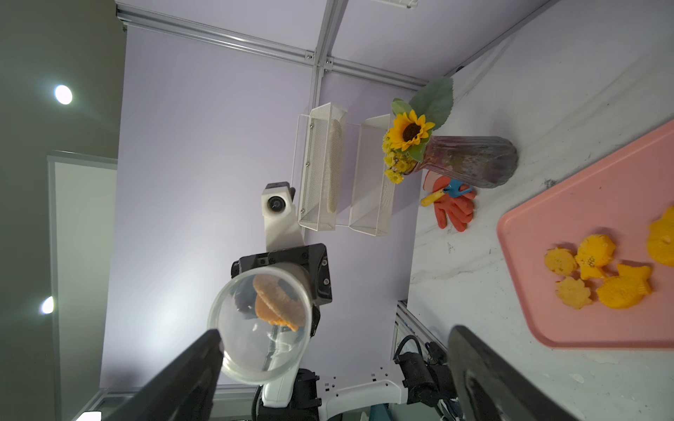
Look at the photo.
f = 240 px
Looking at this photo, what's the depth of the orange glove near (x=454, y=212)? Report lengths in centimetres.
60.8 centimetres
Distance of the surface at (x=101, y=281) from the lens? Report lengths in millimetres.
841 millimetres
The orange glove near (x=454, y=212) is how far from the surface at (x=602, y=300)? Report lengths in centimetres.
31.4 centimetres
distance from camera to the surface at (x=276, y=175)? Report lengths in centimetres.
75.9 centimetres
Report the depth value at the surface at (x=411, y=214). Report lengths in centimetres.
85.7 centimetres
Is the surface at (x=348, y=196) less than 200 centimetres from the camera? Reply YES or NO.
YES
